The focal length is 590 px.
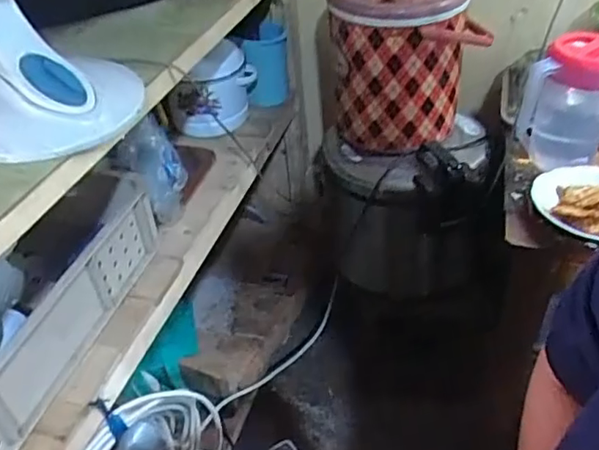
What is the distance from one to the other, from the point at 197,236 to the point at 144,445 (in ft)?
1.434

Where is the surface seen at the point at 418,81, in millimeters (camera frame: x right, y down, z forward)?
(230, -278, 1130)

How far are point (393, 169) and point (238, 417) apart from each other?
693 mm

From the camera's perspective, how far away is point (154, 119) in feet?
3.770

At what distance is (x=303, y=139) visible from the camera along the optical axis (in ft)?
5.621

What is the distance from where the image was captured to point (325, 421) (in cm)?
152.5

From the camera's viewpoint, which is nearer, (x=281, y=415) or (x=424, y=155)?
(x=424, y=155)

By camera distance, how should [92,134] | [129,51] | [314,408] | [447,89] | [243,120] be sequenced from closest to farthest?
[92,134] < [129,51] < [447,89] < [243,120] < [314,408]

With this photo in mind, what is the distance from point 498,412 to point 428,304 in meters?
0.413

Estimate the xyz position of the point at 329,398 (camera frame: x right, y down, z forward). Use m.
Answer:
(0.078, 0.448, 1.535)

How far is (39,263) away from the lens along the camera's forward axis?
1093 millimetres

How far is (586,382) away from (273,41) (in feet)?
3.936

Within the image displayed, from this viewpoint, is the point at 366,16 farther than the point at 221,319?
No

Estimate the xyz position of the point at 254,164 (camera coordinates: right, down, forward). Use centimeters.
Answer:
(-9.7, -13.1, 127.8)

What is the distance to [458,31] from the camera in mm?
1115

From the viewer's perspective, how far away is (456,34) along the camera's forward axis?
1.111 m

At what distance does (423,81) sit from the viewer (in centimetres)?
113.8

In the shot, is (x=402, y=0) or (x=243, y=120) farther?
(x=243, y=120)

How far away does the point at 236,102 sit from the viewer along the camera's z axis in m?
1.327

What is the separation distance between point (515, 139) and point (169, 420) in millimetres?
828

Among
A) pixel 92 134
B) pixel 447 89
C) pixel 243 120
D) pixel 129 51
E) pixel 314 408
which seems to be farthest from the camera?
pixel 314 408

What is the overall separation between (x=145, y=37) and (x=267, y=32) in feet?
1.294

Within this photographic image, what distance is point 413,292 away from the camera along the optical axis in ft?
4.297
